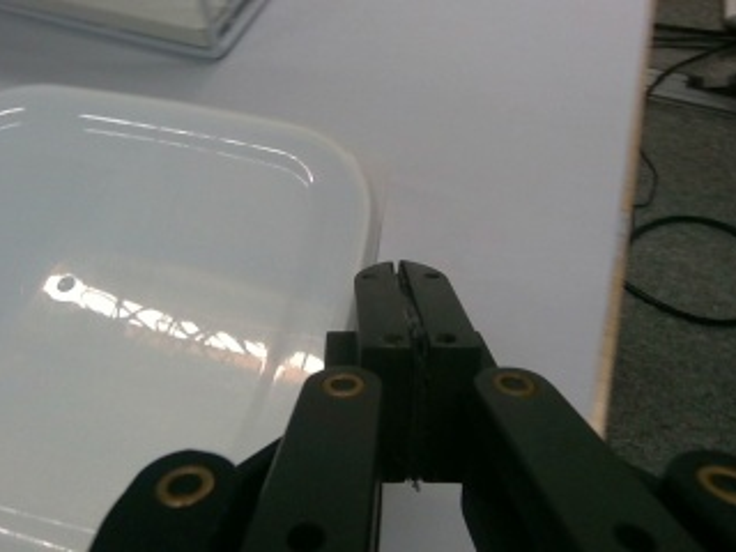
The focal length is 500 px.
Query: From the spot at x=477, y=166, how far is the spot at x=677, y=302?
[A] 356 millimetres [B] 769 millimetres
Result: B
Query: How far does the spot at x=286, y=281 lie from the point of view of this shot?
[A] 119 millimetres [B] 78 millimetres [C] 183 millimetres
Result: C
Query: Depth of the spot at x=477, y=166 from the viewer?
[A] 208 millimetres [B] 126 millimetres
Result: A
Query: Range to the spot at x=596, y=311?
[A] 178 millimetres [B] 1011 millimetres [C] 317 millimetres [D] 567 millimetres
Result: A
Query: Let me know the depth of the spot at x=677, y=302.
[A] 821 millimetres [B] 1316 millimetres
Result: A
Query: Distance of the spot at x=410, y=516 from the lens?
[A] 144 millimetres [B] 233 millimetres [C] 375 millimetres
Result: A
